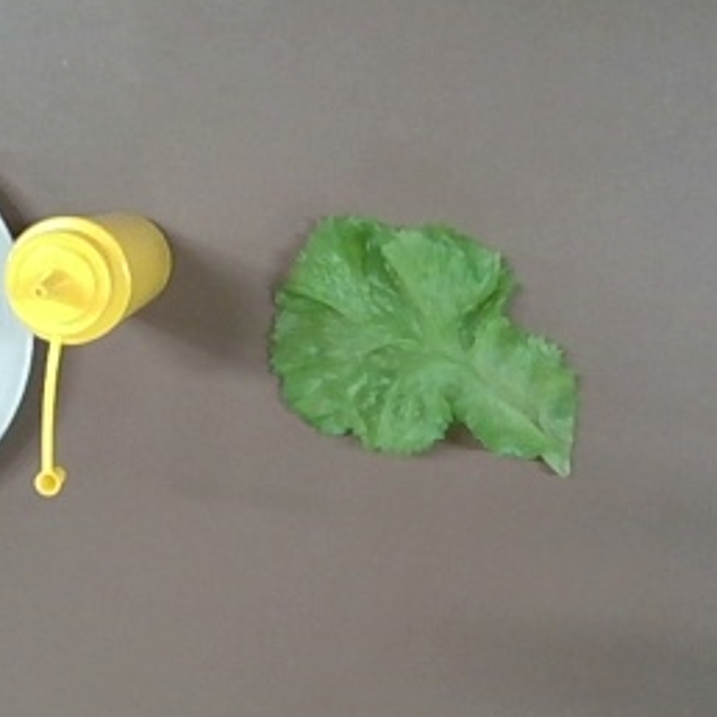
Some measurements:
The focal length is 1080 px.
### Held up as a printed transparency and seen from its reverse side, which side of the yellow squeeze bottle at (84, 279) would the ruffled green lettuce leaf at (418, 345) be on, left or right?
Left

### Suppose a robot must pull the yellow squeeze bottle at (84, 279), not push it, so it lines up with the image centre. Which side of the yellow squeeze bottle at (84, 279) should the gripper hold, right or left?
Right

